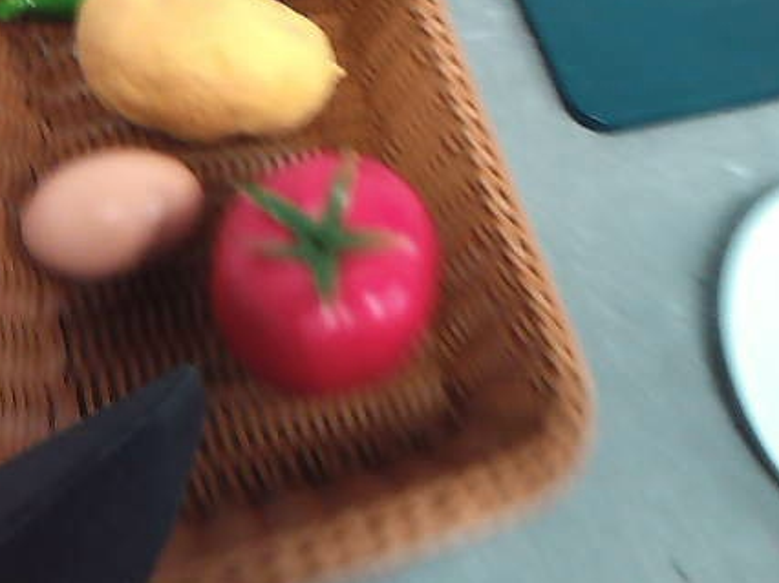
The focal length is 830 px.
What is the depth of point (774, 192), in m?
0.419
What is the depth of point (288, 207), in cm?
26.8
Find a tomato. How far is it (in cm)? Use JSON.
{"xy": [328, 275], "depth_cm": 25.9}
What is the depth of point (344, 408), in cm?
31.0
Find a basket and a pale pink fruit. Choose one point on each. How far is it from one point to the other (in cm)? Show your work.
Basket: at (525, 349), depth ≈ 29.1 cm
Pale pink fruit: at (112, 209), depth ≈ 28.9 cm
Offset across the image ≈ 15.1 cm
Depth offset = 29.1 − 28.9 = 0.2 cm
Distance = √(offset across the image² + depth offset²) = √(15.1² + 0.2²) = 15.1 cm
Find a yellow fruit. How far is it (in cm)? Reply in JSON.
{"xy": [205, 55], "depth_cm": 30.5}
